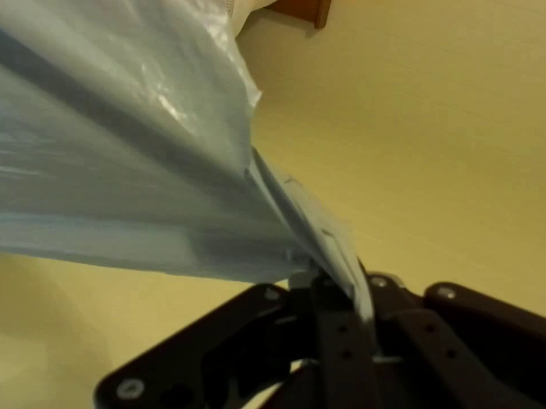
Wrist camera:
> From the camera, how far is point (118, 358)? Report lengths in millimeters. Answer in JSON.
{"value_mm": 529}
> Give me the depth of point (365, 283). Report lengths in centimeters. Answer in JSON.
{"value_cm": 12.6}
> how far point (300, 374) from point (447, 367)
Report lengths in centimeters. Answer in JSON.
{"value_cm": 3.0}
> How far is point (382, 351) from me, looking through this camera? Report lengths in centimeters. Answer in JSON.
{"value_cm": 10.8}
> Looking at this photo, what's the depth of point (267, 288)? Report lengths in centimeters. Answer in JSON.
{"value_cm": 12.1}
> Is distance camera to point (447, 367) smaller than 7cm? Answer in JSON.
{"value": false}
